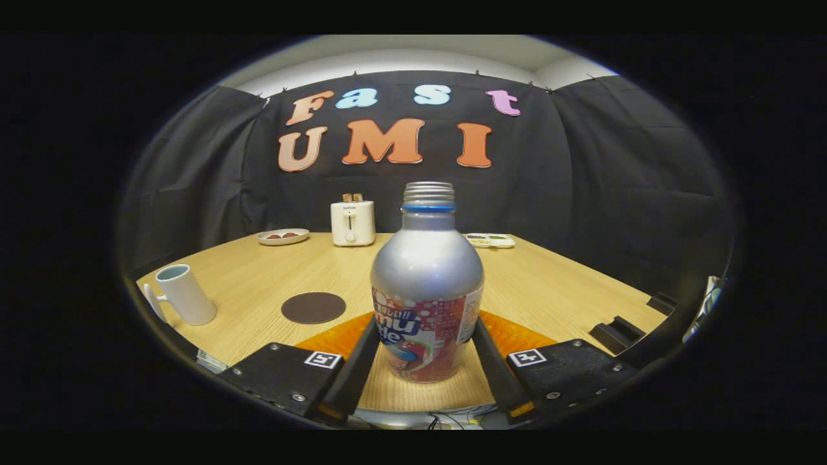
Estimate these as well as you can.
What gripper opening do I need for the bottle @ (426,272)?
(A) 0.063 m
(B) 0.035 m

(A)

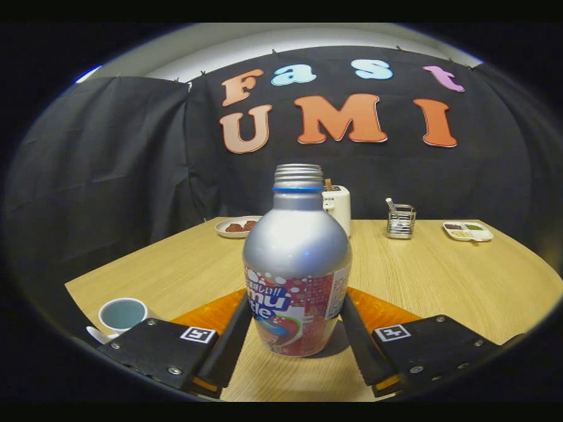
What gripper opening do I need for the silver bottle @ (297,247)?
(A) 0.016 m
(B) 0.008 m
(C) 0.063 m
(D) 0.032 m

(C)

